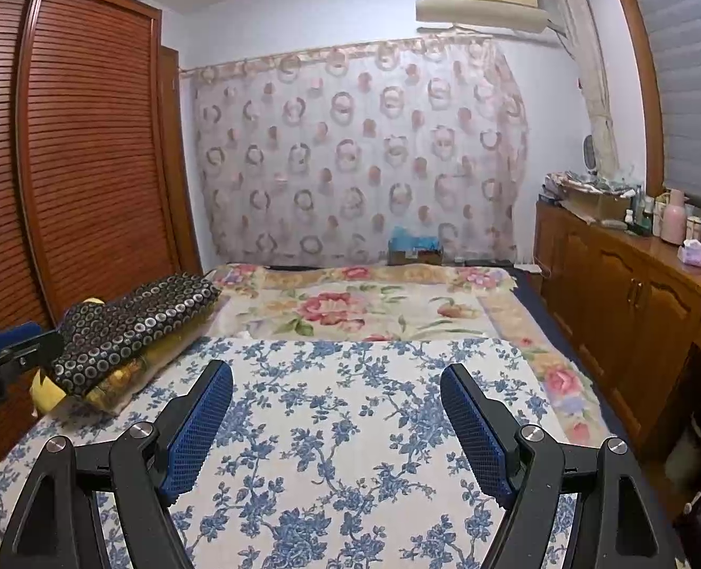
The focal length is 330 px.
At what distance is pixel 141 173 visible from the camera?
3.478ft

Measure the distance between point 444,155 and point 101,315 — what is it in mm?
1947

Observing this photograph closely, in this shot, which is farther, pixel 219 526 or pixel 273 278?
pixel 273 278

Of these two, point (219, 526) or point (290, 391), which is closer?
point (219, 526)

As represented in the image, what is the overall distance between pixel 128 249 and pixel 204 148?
4.232 ft

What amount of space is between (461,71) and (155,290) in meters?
2.023

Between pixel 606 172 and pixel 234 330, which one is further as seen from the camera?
pixel 606 172

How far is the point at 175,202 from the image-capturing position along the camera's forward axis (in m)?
1.301

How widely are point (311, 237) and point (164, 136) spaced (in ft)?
3.911

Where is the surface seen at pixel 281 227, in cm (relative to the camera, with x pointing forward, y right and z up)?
(215.3, -46.8, 38.9)

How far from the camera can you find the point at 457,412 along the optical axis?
0.096m

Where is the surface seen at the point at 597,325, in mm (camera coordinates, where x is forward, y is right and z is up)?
(1209, 1173, -198)

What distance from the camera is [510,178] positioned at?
1.815 m

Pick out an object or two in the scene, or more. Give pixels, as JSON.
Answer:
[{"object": "wooden cabinet", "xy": [625, 297]}, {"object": "brown louvred wardrobe", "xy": [53, 165]}]

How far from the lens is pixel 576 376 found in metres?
0.694

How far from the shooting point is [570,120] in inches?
63.51

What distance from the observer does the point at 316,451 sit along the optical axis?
0.293 metres

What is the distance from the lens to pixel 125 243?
3.279 ft
